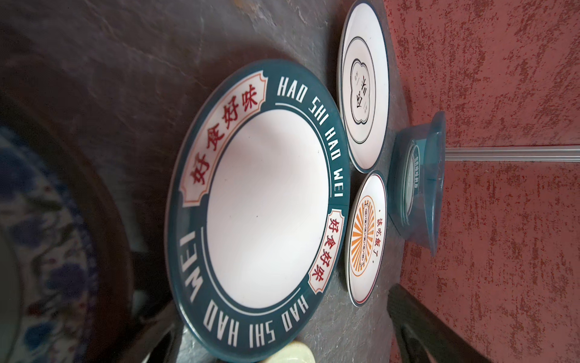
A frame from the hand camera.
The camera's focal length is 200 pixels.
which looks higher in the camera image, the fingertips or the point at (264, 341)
The fingertips
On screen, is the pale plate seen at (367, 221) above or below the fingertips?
Above
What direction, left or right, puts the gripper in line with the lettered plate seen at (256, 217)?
Left
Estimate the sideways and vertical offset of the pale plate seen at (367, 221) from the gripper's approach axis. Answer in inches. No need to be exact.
Right 5 in, then down 4 in
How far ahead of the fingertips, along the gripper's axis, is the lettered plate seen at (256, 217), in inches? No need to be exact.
About 2 in
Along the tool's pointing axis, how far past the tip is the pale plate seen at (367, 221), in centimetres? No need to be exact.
About 20 cm
